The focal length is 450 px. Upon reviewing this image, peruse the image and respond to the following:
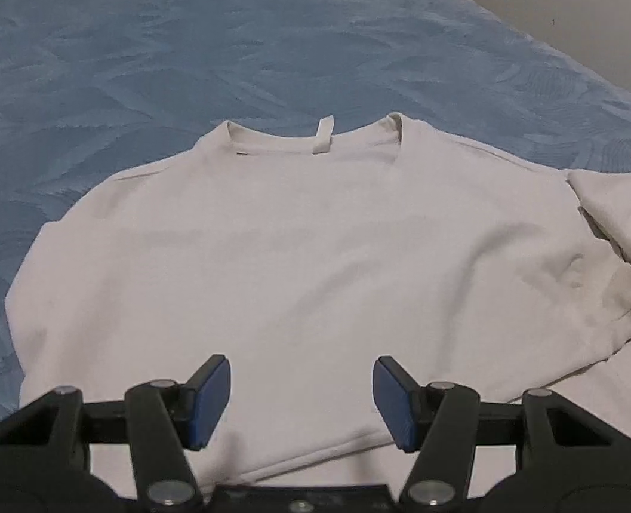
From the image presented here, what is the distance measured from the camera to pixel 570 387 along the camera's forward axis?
9.33 inches

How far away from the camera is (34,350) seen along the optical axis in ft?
0.680

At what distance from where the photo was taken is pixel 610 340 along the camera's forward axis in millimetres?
267

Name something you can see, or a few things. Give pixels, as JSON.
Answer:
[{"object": "white T-shirt", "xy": [294, 257]}, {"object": "blue textured bedspread", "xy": [114, 65]}]

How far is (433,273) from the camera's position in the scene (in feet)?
0.908

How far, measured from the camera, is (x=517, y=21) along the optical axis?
168.9 centimetres

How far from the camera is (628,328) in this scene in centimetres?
27.6
